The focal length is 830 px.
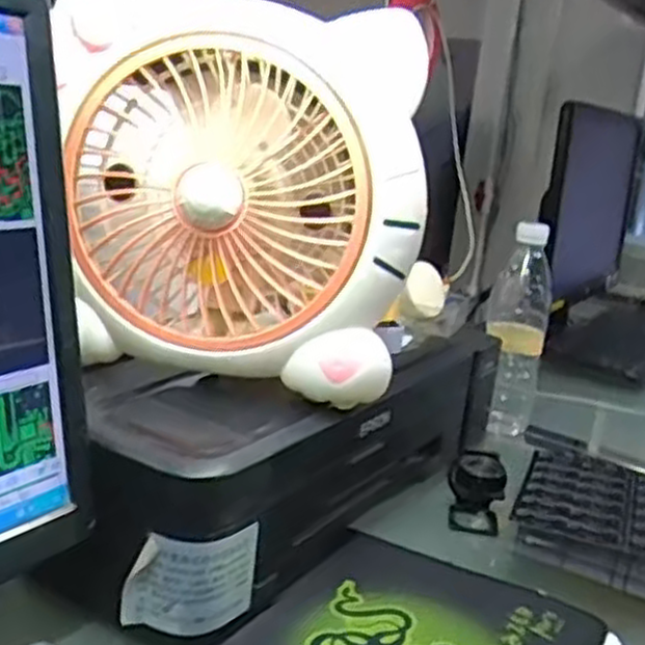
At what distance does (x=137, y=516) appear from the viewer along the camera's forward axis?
47.4 centimetres

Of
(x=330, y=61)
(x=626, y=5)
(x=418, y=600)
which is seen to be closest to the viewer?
(x=330, y=61)

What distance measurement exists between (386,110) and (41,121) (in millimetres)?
205

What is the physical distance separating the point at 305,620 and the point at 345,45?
36.5 centimetres

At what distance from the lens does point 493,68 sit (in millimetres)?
1826

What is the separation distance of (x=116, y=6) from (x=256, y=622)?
0.39 metres

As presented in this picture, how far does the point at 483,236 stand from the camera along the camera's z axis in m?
2.03

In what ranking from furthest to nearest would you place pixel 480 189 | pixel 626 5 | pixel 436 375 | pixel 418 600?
pixel 480 189
pixel 626 5
pixel 436 375
pixel 418 600

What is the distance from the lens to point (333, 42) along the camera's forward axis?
51.6cm

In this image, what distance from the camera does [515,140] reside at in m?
1.86

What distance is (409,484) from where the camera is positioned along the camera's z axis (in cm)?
71.0

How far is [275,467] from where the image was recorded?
0.50 metres

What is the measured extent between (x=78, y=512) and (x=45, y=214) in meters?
0.17

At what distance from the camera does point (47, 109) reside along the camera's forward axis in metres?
0.43

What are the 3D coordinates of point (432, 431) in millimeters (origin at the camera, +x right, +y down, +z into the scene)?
(100, 99, 748)

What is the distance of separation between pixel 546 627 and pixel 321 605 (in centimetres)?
15.3

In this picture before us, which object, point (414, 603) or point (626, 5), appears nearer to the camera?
point (414, 603)

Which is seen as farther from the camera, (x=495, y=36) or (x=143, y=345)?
(x=495, y=36)

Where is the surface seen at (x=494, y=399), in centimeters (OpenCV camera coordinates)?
(18.8, 8.4, 89.5)

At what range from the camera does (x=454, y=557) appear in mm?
695

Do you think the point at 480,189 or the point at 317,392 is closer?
the point at 317,392

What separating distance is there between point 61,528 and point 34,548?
0.69 inches

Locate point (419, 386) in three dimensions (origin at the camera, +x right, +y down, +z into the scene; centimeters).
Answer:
(8.8, 5.8, 74.6)
